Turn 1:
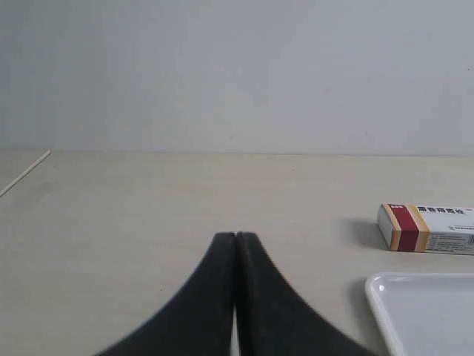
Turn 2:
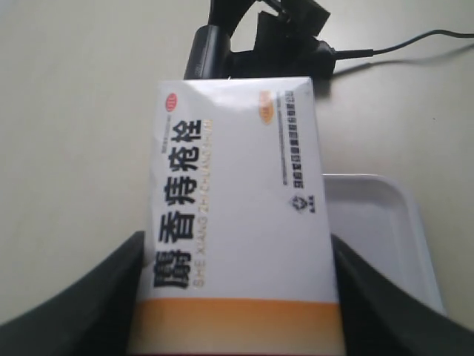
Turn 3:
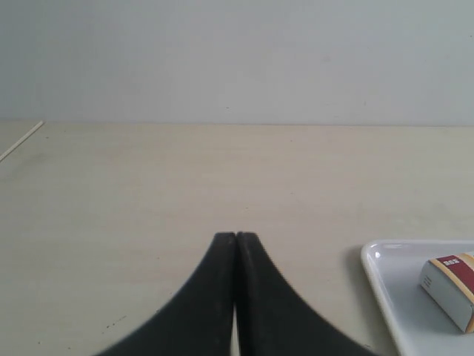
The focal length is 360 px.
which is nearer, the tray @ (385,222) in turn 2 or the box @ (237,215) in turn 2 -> The box
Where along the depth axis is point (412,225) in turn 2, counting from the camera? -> 26.0 centimeters
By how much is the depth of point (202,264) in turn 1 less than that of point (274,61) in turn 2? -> 25.2 centimeters
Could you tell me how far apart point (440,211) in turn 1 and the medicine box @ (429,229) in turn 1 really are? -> 5.2 centimeters
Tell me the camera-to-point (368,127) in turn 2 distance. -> 32.6 centimeters
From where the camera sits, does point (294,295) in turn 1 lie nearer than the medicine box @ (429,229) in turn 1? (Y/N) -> Y
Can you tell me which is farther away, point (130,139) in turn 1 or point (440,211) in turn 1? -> Point (130,139) in turn 1
